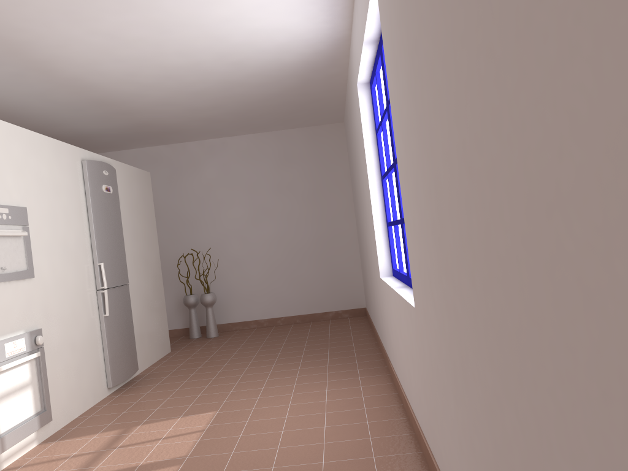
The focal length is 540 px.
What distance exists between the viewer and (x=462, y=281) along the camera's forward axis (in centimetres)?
134

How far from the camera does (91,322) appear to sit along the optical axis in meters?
4.21

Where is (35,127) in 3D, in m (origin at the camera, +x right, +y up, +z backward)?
(-2.81, 1.09, -5.49)

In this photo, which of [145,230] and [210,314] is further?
[210,314]

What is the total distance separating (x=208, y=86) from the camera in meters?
4.79

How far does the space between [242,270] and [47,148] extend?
3495mm

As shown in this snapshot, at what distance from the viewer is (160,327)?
5790 mm

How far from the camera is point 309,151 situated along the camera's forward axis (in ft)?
23.0

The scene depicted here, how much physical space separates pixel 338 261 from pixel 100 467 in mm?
4491

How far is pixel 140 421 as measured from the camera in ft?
11.7

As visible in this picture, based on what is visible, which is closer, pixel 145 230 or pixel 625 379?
pixel 625 379

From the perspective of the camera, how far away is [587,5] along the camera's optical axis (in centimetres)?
59

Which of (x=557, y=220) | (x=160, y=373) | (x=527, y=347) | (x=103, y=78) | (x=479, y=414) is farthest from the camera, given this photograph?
(x=160, y=373)

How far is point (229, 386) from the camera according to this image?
4.17 metres

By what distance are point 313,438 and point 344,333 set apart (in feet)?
9.90

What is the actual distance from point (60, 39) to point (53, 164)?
91cm

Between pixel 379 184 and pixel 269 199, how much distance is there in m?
3.22

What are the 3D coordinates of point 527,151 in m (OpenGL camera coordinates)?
(0.32, 0.12, -0.81)

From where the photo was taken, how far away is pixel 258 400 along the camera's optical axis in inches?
146

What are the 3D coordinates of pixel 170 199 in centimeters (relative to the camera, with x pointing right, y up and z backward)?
(-187, 48, -708)

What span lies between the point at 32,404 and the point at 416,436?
90.0 inches

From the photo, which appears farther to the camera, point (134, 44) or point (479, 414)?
point (134, 44)

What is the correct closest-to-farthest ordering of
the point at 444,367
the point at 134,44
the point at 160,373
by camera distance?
the point at 444,367, the point at 134,44, the point at 160,373
